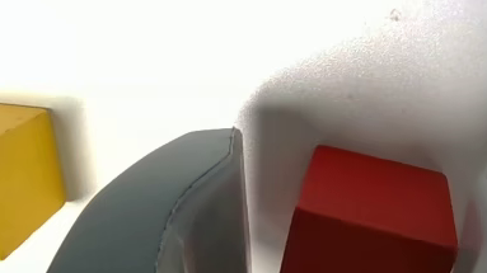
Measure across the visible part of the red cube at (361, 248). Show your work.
Physical size ≈ 3.8 cm
Endpoints: (289, 232), (452, 269)
Size in the image = sqrt((452 - 289)^2 + (269 - 232)^2) = 167 px
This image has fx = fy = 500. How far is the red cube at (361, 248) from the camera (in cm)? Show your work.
Depth = focal length * physical size / size in the image = 500 * 3.8 / 167 = 11.4 cm
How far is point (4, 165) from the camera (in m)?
0.160
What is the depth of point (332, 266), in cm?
12.3
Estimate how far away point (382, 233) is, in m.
0.116
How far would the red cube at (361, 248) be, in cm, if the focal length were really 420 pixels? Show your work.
Depth = focal length * physical size / size in the image = 420 * 3.8 / 167 = 9.6 cm
